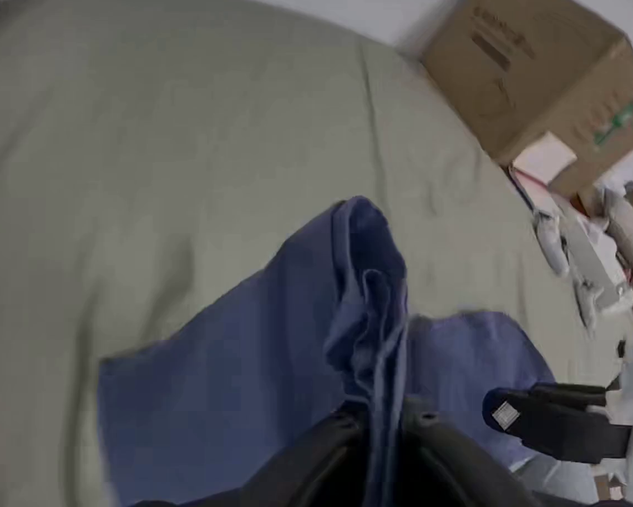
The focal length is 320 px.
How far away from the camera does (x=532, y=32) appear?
0.56 m

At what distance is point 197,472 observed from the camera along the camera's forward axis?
0.16m

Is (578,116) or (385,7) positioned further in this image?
(385,7)

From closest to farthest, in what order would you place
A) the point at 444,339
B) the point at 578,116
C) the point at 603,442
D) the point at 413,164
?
the point at 603,442 → the point at 444,339 → the point at 413,164 → the point at 578,116

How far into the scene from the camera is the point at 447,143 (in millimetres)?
607

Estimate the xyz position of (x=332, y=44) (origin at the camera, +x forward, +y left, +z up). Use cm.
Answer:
(70.3, -1.6, 53.4)

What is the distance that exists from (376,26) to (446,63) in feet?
0.89

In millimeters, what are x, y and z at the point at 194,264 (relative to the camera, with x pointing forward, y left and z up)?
(258, 104, -8)

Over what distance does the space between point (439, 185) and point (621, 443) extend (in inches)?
17.44

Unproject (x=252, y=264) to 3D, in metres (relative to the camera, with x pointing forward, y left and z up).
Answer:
(0.278, 0.057, -0.009)

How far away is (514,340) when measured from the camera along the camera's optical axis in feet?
1.04

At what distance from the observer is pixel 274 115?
1.367ft

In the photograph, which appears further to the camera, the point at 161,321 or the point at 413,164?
the point at 413,164

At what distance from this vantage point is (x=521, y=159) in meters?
0.68

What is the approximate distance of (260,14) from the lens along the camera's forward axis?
0.67m

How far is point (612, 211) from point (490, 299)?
2.767 ft

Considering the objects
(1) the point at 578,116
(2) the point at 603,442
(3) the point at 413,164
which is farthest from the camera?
(1) the point at 578,116

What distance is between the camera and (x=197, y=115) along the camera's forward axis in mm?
362

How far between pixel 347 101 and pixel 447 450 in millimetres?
565

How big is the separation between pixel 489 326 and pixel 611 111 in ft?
2.50

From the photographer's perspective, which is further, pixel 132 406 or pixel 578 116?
pixel 578 116

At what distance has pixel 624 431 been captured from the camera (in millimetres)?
109

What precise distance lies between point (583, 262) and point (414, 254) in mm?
563
